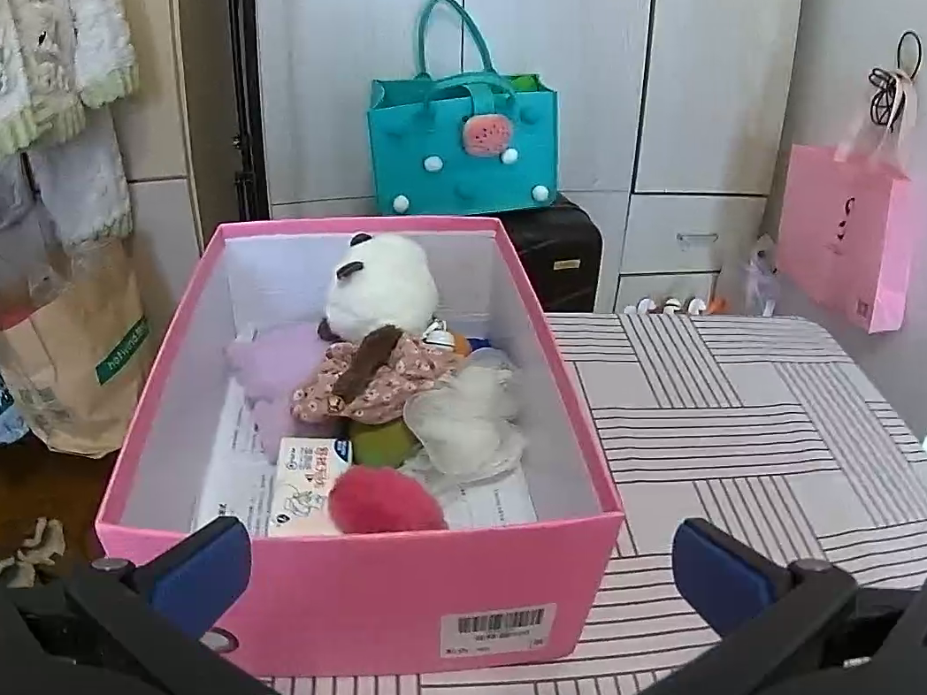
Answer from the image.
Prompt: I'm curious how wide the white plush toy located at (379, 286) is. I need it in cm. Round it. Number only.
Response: 7

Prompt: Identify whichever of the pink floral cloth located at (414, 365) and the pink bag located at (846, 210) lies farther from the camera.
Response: pink bag

